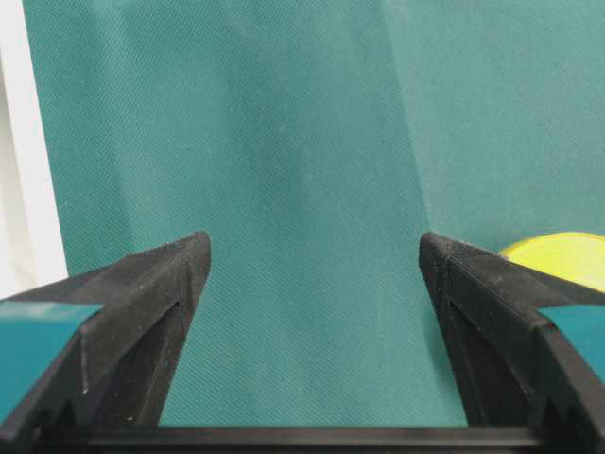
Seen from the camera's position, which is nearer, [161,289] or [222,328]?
[161,289]

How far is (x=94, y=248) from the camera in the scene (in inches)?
9.70

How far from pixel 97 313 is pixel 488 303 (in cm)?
7.2

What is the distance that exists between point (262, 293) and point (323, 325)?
0.03 meters

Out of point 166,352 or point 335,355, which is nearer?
point 166,352

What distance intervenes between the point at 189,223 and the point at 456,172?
109 millimetres

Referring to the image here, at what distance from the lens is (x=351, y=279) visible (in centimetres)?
23.9

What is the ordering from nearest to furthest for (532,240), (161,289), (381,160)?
(161,289) → (532,240) → (381,160)

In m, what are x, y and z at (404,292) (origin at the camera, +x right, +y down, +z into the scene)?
(0.044, 0.027, 0.237)

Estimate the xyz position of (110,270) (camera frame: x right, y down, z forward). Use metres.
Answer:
(-0.038, 0.010, 0.126)

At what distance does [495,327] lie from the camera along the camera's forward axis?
112 mm

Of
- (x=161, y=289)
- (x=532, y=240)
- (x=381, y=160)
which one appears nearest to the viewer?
(x=161, y=289)

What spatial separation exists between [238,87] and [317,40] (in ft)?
0.12

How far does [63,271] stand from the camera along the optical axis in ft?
0.68

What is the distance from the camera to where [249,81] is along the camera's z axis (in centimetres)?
24.9

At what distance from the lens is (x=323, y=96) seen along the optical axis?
0.25 m

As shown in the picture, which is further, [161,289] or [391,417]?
[391,417]

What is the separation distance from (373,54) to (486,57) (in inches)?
1.78

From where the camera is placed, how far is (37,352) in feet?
0.30

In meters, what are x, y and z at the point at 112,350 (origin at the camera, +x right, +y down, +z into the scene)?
(-0.032, 0.023, 0.106)

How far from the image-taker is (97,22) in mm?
255

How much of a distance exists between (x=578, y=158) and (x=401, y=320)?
0.10 m

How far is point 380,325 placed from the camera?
237mm
